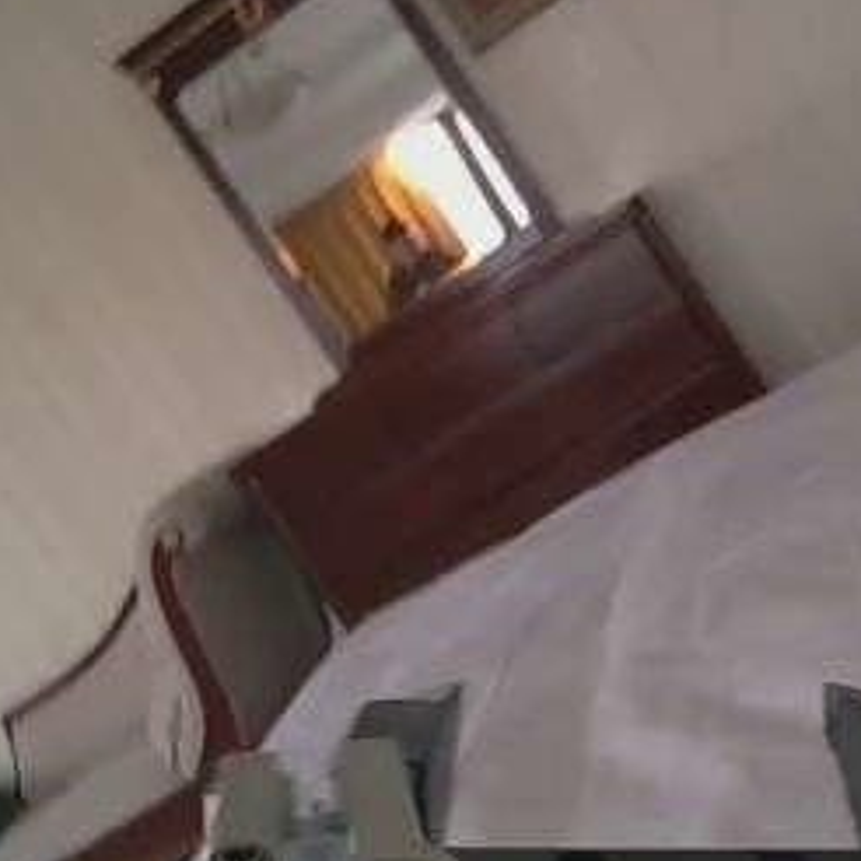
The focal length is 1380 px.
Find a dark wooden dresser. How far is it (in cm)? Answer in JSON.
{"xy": [572, 355], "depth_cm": 311.6}
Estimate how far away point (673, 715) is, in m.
0.84
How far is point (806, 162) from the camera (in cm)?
344.7
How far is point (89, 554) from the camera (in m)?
3.79
